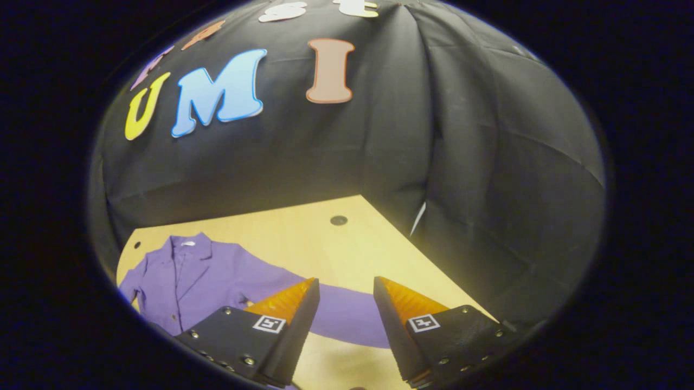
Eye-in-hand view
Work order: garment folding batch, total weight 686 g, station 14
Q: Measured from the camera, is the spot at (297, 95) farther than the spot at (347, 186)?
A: No.
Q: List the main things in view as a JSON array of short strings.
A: ["purple garment", "table", "black curtain", "colourful letters", "gripper fingers"]
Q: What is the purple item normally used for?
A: Wearing on the upper body
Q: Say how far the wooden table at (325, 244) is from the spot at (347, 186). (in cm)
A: 33.5 cm.
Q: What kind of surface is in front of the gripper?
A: A light wood-look tabletop
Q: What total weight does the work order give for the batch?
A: 686 g
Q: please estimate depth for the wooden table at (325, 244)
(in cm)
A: 46.2 cm.
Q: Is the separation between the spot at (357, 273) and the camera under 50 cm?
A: Yes.
